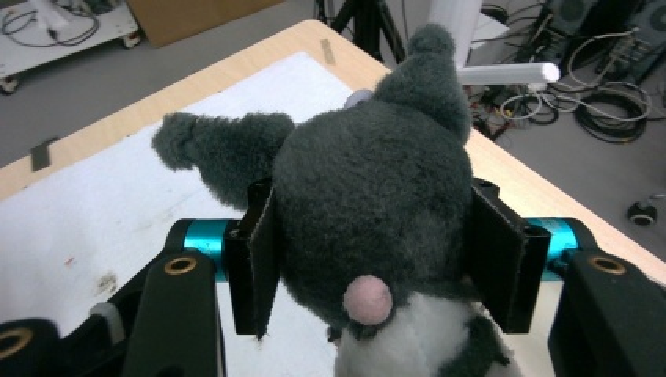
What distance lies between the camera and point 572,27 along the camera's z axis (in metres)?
1.130

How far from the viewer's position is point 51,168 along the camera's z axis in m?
0.418

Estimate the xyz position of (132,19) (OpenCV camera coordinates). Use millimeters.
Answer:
(-933, -787, 1582)

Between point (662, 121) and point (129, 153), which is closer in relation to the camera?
point (129, 153)

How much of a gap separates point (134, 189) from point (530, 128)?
4.054ft

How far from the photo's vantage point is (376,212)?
76mm

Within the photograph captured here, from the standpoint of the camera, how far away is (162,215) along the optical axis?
0.351m

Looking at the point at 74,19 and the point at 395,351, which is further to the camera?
the point at 74,19

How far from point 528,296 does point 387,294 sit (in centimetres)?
2.9

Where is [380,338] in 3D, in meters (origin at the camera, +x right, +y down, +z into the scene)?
(0.010, 0.032, 0.072)

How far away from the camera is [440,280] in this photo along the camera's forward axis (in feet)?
0.263

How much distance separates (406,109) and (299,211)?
3.8 cm

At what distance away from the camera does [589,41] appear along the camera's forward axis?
118.9 cm

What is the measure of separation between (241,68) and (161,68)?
1212 millimetres

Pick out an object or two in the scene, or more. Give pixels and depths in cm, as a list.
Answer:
- plush toy [369,195]: 7.6 cm

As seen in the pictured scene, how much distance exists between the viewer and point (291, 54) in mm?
506

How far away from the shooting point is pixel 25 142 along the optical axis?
4.241 ft
